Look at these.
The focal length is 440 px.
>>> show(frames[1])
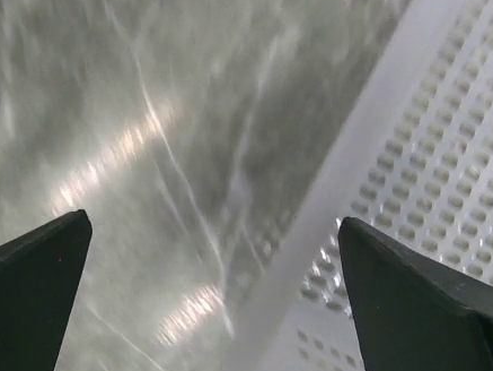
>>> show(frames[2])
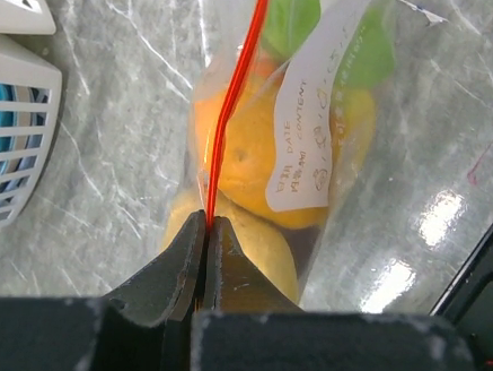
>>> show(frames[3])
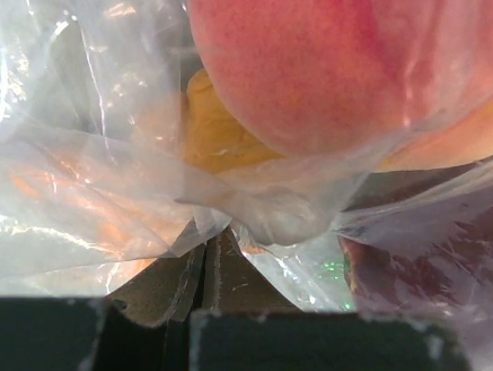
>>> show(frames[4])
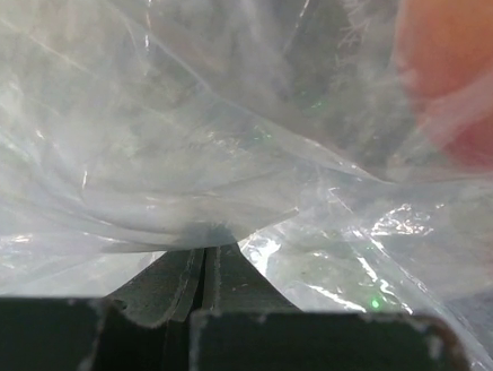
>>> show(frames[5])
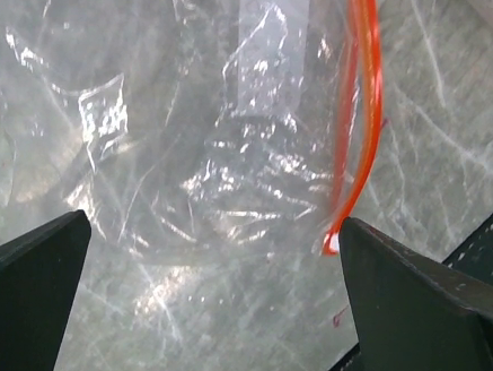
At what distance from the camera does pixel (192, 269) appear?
14 inches

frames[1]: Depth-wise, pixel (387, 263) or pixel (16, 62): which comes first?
pixel (387, 263)

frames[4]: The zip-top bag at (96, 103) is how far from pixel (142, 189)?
2 inches

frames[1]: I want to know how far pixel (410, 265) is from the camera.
4 inches

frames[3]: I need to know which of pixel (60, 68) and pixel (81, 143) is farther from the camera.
pixel (81, 143)

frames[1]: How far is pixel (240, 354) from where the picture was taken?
10 inches

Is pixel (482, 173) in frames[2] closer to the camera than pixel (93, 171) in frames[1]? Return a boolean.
false

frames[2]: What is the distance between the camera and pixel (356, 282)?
15 inches

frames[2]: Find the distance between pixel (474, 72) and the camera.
13 inches

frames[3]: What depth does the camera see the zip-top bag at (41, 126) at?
6 inches

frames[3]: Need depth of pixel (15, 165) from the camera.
7 inches

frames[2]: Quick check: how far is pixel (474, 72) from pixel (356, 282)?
7 inches

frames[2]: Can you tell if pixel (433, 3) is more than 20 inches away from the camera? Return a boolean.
false

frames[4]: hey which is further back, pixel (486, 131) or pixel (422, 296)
pixel (422, 296)

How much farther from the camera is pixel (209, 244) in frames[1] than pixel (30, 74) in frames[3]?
5 inches

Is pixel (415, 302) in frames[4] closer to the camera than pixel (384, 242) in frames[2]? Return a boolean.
true

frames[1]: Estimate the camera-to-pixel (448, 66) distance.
10 inches

